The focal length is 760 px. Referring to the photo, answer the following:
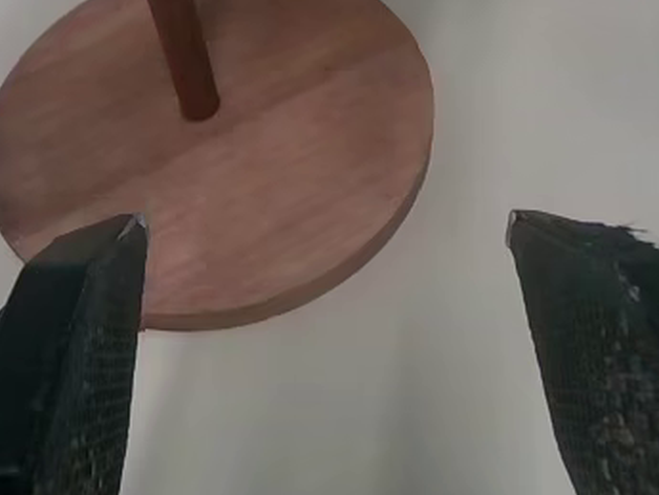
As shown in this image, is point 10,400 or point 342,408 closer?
point 10,400

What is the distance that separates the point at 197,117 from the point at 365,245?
6.6 centimetres

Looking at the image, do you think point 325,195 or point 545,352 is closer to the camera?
point 545,352

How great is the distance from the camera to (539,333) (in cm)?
10.0

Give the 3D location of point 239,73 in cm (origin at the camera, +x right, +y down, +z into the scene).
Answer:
(-2.9, -5.5, 23.4)

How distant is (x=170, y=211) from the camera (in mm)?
212

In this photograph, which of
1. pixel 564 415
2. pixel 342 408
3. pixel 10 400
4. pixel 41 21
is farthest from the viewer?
pixel 41 21

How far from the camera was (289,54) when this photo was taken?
23.7 centimetres

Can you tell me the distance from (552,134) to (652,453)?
0.173m

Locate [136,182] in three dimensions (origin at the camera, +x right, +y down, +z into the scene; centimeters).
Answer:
(-5.7, -1.9, 21.8)

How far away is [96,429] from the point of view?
0.246ft

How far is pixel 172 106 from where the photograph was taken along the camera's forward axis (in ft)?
0.755

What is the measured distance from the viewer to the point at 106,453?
79 mm

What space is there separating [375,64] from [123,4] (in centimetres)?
9.5

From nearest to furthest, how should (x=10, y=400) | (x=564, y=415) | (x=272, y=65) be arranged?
(x=10, y=400) < (x=564, y=415) < (x=272, y=65)

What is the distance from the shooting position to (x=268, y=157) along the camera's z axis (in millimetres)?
218

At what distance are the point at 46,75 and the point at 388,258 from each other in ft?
0.422

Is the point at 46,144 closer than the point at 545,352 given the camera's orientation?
No

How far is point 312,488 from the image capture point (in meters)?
0.185

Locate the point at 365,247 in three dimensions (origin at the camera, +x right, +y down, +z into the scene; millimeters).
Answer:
(9, 0, 204)

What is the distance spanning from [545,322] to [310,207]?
4.62 inches

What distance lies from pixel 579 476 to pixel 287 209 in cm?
13.1

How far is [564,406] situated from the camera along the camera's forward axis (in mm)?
93
